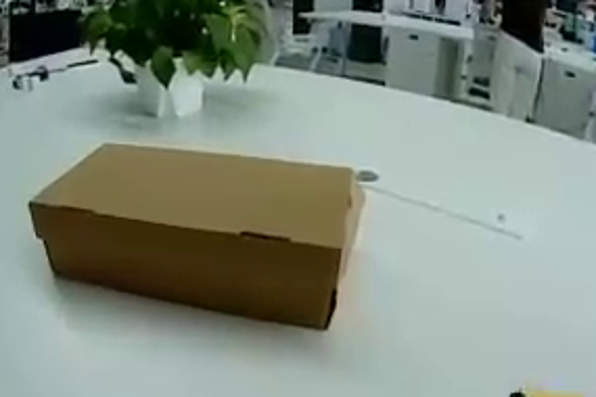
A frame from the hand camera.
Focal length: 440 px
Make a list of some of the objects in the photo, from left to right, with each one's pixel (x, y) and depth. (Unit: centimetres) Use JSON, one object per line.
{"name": "black monitor", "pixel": [32, 36], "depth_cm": 263.4}
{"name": "brown cardboard box", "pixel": [260, 239], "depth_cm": 34.3}
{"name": "white desk", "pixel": [423, 55], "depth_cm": 294.1}

